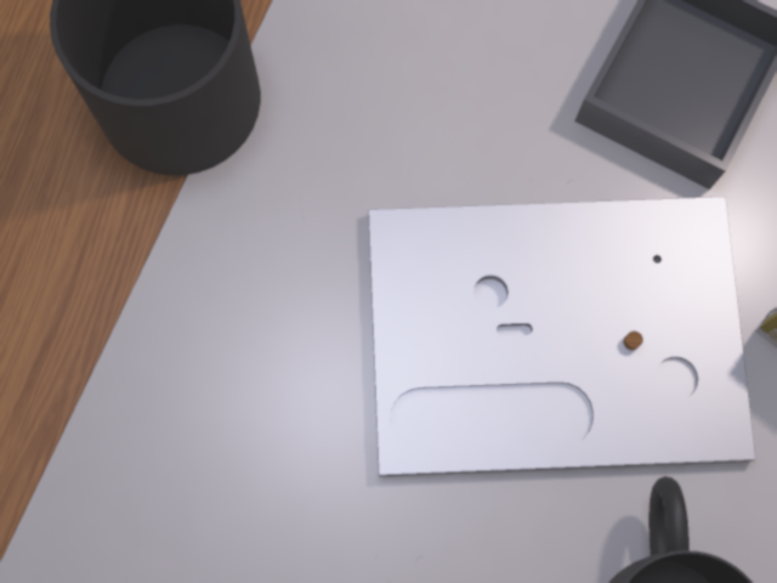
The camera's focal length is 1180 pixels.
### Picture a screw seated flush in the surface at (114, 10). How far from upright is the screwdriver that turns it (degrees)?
90

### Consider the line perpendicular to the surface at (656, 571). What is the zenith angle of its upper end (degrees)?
0

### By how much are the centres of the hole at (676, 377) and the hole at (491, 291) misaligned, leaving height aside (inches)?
4

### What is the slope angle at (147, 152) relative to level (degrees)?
90

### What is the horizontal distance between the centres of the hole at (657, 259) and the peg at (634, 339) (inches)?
2

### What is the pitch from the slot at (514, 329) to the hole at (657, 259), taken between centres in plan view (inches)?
3

